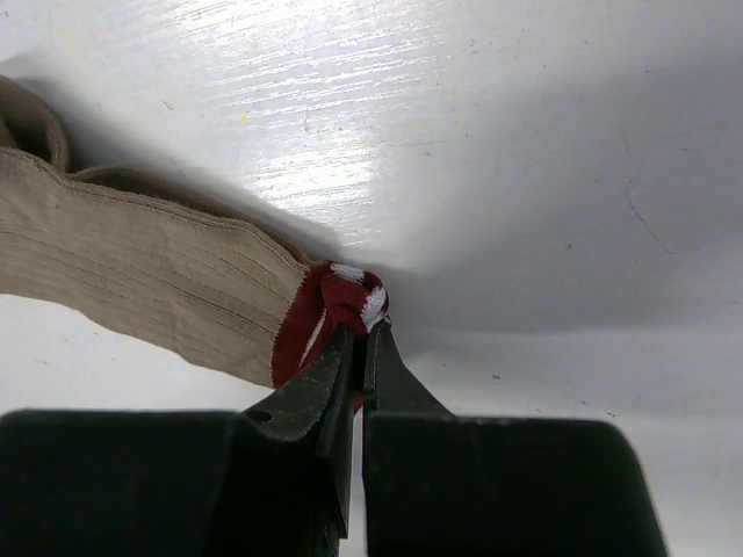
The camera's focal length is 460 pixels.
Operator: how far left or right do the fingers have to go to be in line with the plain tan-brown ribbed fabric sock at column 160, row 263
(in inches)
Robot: left: 2.9 inches
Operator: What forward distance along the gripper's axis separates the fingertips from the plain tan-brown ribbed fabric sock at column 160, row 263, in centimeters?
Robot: 2.7 centimeters
